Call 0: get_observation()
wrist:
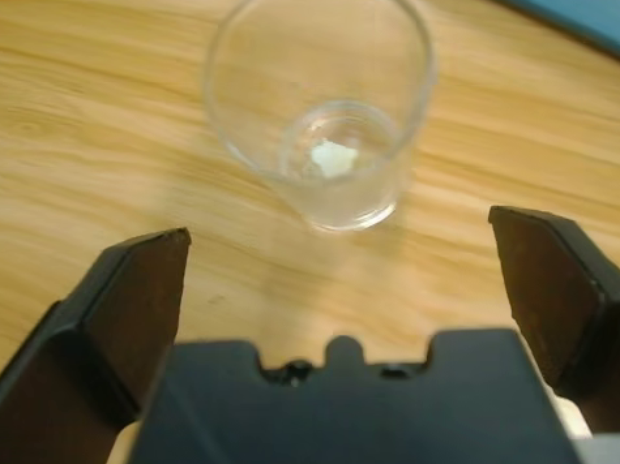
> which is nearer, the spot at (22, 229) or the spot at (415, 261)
The spot at (415, 261).
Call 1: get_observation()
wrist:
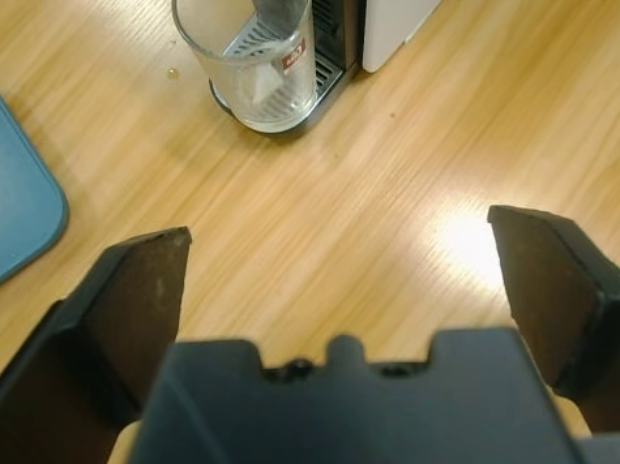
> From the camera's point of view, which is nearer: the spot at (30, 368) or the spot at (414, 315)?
The spot at (30, 368).
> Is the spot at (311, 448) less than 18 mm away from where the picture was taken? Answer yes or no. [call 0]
No.
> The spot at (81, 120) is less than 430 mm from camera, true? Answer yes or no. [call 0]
Yes.
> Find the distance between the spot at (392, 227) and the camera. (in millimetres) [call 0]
About 193 mm.
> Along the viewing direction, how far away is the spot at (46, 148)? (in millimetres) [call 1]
About 326 mm.
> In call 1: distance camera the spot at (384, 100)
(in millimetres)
About 312 mm.
